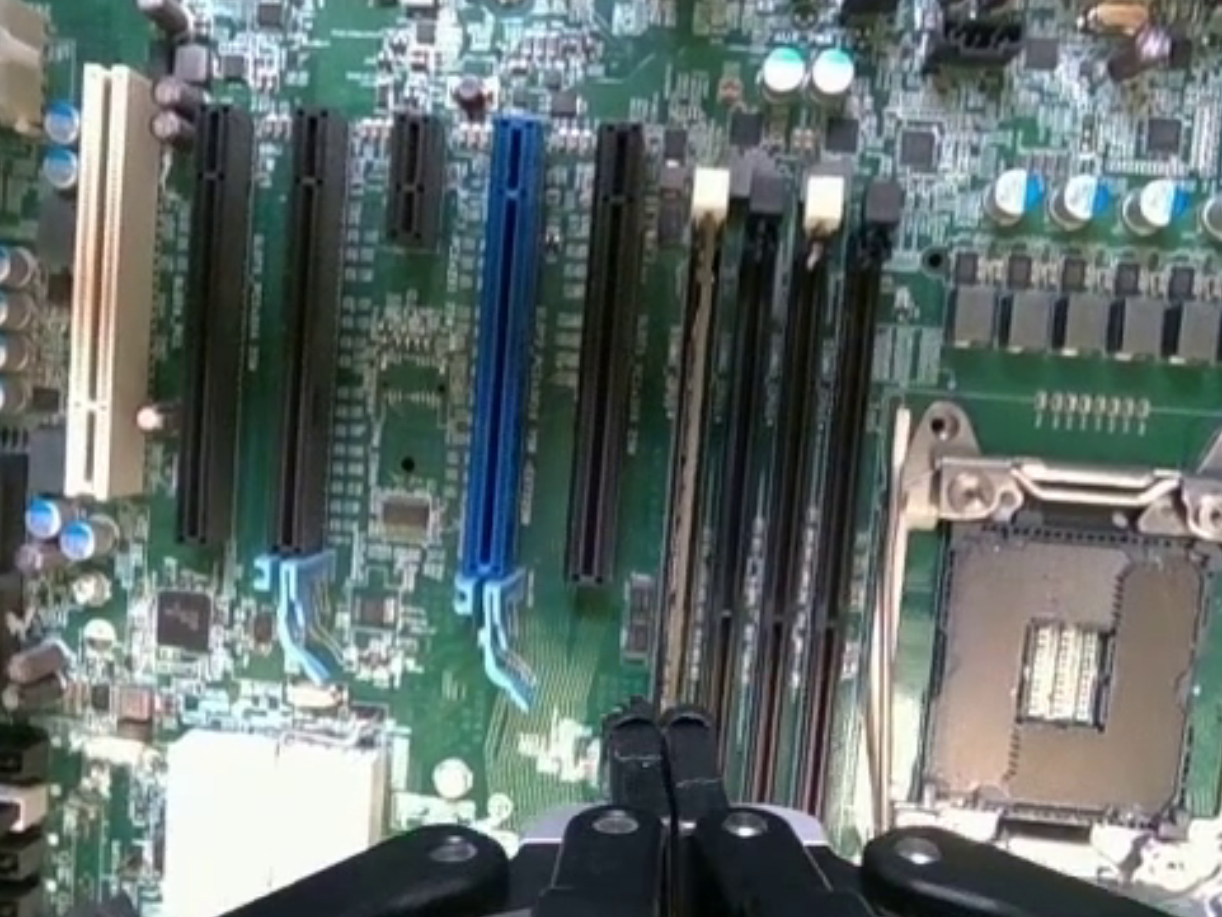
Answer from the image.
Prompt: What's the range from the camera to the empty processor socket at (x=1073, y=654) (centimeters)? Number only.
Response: 19.6

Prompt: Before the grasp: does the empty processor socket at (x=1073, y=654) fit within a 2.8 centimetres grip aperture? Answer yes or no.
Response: No.

